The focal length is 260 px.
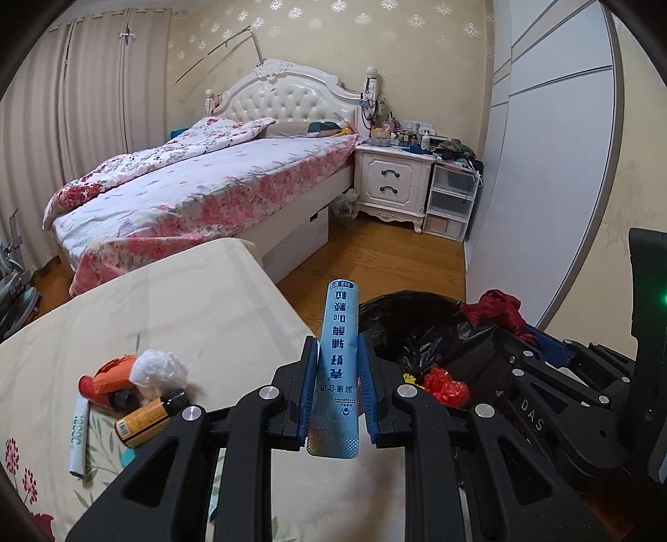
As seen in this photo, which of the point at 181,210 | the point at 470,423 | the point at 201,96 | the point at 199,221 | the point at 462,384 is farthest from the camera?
the point at 201,96

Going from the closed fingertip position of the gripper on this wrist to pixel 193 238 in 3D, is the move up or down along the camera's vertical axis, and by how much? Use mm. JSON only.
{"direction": "up", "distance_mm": 143}

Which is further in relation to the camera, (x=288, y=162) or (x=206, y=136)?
(x=206, y=136)

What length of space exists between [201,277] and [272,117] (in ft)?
6.793

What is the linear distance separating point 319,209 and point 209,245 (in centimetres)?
111.7

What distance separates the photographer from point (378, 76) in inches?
60.56

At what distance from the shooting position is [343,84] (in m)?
1.659

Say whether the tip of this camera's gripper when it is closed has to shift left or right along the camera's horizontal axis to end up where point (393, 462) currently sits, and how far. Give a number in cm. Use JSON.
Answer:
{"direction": "right", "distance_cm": 3.7}

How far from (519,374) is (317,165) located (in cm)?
127.8

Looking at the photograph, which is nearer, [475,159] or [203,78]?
[475,159]

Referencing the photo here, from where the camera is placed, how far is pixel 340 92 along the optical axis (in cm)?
166.1

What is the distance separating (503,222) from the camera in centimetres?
81.9

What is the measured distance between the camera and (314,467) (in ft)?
0.432

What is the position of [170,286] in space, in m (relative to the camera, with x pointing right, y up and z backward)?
(-0.207, -0.008, -0.269)

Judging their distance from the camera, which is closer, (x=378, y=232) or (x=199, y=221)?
(x=199, y=221)

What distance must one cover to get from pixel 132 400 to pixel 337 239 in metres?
1.544

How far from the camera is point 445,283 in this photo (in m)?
1.320

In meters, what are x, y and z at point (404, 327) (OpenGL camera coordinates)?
(0.105, -0.073, -0.382)

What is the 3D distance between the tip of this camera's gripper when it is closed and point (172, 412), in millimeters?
131

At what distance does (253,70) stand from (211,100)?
691 millimetres

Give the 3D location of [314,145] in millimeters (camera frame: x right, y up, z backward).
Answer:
(-126, 767, -1312)

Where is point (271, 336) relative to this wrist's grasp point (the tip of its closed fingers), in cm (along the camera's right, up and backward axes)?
(-5.9, -1.5, -8.9)

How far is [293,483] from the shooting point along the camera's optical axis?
0.122m

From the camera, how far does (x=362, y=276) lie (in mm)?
1345

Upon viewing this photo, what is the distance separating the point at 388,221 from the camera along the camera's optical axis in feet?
5.900

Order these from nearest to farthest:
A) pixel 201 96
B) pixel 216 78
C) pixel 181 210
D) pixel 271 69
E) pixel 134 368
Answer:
pixel 134 368 < pixel 181 210 < pixel 271 69 < pixel 216 78 < pixel 201 96

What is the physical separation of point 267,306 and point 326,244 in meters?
1.351
